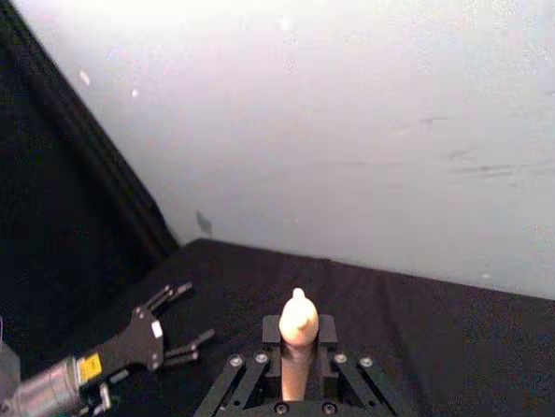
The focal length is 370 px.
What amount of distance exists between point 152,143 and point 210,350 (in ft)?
1.554

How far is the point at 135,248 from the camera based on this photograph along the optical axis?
1032 mm

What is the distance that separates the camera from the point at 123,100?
0.779 meters

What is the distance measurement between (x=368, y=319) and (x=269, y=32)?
1.223ft

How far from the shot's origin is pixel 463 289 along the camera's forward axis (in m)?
0.443

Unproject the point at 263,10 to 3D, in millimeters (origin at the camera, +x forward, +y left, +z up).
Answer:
(417, 15, 225)

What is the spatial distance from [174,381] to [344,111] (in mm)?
436

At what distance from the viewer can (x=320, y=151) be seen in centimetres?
49.1

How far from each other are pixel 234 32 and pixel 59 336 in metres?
0.854

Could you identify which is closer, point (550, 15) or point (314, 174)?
point (550, 15)

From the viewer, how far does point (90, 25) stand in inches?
27.05

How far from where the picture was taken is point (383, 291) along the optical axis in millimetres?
499

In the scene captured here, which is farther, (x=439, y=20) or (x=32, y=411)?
(x=32, y=411)

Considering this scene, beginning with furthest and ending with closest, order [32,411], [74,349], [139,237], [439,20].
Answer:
[139,237] > [74,349] > [32,411] > [439,20]

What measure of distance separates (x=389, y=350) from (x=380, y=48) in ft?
1.064

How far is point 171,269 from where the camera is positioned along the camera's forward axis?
33.72 inches

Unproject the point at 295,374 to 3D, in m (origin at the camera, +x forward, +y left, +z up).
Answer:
(0.156, -0.008, -0.071)

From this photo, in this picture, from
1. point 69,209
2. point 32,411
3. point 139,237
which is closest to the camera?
point 32,411

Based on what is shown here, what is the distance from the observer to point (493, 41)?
29.1cm

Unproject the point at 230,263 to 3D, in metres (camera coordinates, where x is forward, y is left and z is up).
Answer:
(0.760, 0.097, -0.113)

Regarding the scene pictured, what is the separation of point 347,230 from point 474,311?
0.668 feet

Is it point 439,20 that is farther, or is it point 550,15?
point 439,20

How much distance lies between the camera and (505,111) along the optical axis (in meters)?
0.315
